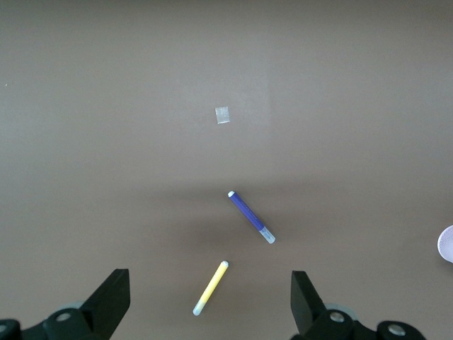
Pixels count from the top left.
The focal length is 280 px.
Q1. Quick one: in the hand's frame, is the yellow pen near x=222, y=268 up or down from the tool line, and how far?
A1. 16.6 centimetres down.

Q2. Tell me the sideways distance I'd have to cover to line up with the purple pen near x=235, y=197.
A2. 2.3 centimetres right.

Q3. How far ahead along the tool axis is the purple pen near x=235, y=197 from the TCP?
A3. 37.5 centimetres.

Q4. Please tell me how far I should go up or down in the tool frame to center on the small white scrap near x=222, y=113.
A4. 14.3 centimetres up.

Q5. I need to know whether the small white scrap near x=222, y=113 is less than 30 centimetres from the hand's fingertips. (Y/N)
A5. N.

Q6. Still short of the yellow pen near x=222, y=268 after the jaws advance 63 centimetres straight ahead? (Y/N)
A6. N.

